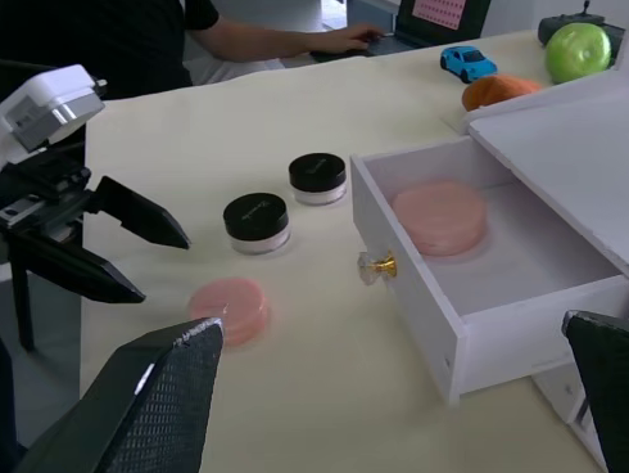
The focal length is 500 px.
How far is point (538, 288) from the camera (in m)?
0.26
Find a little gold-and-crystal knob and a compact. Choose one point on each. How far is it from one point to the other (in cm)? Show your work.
Little gold-and-crystal knob: pixel (370, 270), depth ≈ 26.1 cm
Compact: pixel (257, 220), depth ≈ 40.9 cm
Gap across the image ≈ 9.7 cm
Depth gap = 40.9 - 26.1 = 14.8 cm
Straight-line distance = √(gap across the image² + depth gap²) = √(9.7² + 14.8²) = 17.7 cm
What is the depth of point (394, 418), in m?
0.29
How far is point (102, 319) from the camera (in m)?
0.37
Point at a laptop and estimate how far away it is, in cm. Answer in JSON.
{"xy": [437, 17], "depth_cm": 104.6}
